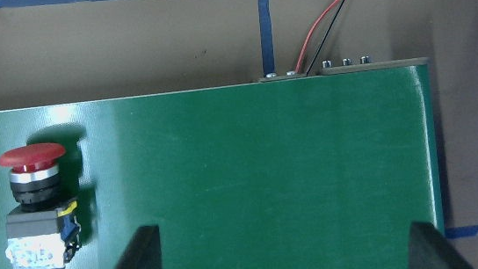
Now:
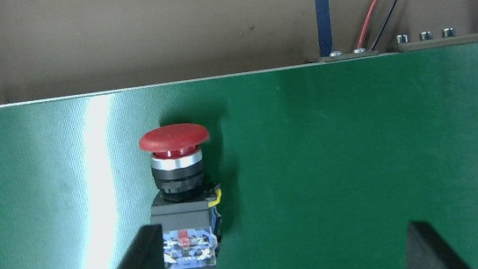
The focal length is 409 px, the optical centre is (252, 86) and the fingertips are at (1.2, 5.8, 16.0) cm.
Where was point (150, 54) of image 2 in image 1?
[112, 72]
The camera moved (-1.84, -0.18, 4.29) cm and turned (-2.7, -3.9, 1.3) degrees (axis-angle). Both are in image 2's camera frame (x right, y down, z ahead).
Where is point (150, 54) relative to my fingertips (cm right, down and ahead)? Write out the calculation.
Same point in image 1: (112, 72)
Lens distortion: small
Corrected for the turn = (112, 72) rotated by (2.7, 3.9, -1.3) degrees = (142, 56)
Shift in x = 142 - 150 = -8 px, too small to triangulate
Depth by eye ≈ 31.7 cm
Right of the camera = (x - centre x) × depth / focal length = (150 - 252) × 31.7 / 409 = -7.9 cm
Down from the camera = (y - centre y) × depth / focal length = (54 - 86) × 31.7 / 409 = -2.5 cm
From the fingertips = (right, down, depth) - fingertips = (-7.9, -2.5, 31.7) - (1.2, 5.8, 16.0) = (-9.1, -8.3, 15.7) cm
Is that point where the fingertips would close? no
